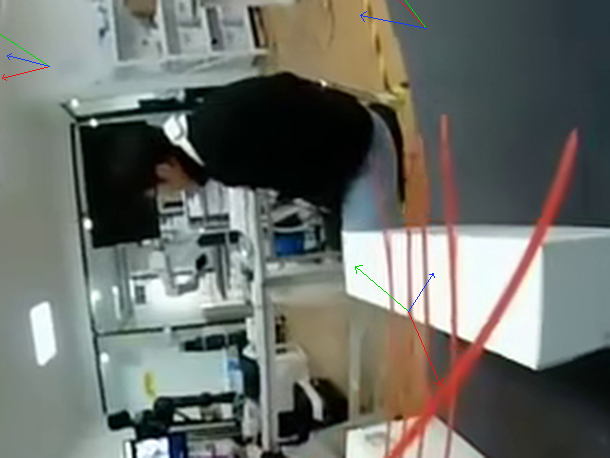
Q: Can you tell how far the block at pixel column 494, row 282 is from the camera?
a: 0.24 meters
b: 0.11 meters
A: a
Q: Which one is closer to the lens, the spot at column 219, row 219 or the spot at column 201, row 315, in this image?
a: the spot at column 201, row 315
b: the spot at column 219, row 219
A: b
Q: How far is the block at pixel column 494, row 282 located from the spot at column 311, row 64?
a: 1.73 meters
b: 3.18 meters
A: b
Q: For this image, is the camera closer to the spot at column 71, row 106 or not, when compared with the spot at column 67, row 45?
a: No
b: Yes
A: a
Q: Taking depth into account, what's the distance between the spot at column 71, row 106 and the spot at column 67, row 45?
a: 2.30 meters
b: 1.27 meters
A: b
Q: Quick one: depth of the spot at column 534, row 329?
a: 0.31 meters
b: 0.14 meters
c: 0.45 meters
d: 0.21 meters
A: d
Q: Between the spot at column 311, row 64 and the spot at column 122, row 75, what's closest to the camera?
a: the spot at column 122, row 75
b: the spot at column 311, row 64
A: b
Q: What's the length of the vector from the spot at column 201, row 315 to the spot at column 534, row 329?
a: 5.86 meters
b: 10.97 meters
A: a
